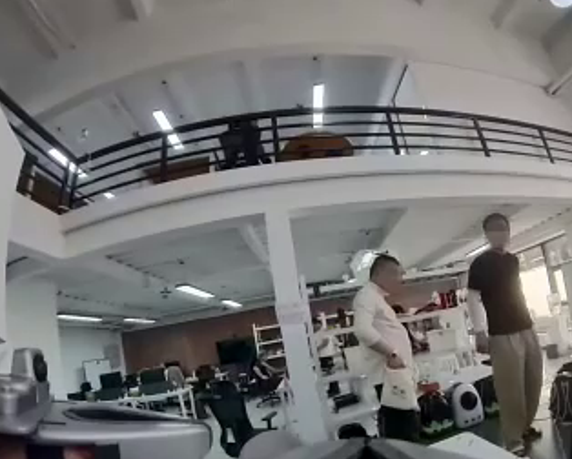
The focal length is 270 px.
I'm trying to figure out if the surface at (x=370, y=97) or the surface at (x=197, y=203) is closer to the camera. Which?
The surface at (x=197, y=203).
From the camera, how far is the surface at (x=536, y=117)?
3.47 m.
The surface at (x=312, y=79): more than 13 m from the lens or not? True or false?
False.
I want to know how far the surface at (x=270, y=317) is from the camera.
6.57 m.
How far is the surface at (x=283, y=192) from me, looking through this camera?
2.81 m.
